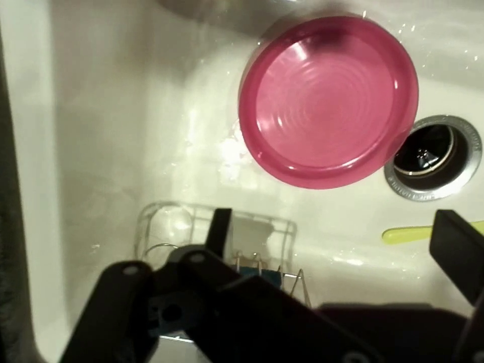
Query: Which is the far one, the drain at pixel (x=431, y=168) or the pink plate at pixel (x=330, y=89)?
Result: That would be the drain.
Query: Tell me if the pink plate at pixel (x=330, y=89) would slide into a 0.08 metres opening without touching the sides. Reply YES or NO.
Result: NO.
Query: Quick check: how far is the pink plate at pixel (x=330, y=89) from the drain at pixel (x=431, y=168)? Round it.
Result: That's roughly 17 centimetres.
